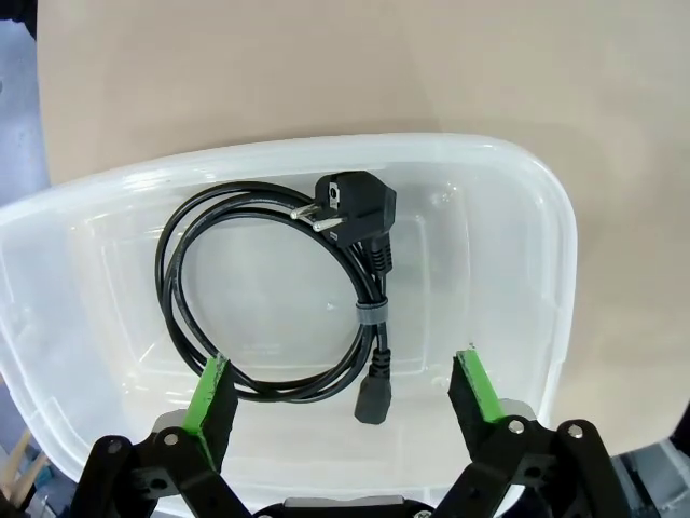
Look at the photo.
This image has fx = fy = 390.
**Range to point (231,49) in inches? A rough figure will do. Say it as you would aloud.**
Nine inches

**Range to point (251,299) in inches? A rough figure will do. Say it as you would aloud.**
Eleven inches

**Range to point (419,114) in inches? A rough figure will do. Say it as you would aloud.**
Nine inches

